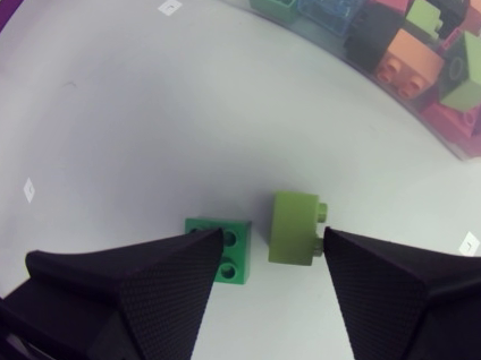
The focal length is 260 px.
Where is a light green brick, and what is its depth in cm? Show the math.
Location: (295, 228)
Endpoints: (271, 226), (318, 230)
Size in pixels = sqrt((318 - 271)^2 + (230 - 226)^2) = 47 px
Real size ≈ 2.1 cm
Distance from the camera = focal length * real size / size in pixels = 260 * 2.1 / 47 = 11.6 cm
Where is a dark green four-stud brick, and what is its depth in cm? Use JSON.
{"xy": [238, 256], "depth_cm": 11.6}
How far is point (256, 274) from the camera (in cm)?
13.5
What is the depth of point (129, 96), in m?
0.152
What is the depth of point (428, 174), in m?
0.139
